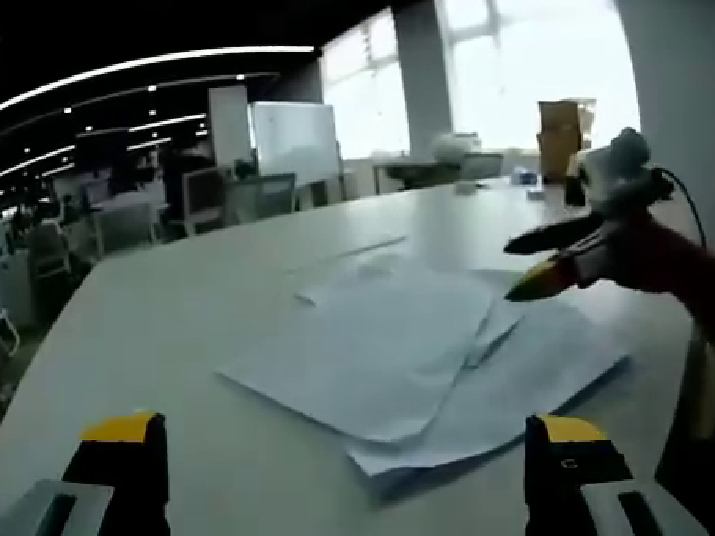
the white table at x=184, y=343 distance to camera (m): 0.36
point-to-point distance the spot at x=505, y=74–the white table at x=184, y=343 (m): 2.95
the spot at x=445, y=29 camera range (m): 2.52
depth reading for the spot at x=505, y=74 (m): 2.25
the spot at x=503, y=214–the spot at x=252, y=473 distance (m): 0.88
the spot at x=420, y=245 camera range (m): 0.65
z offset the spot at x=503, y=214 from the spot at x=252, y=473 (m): 0.68
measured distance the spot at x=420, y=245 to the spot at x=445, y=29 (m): 3.04
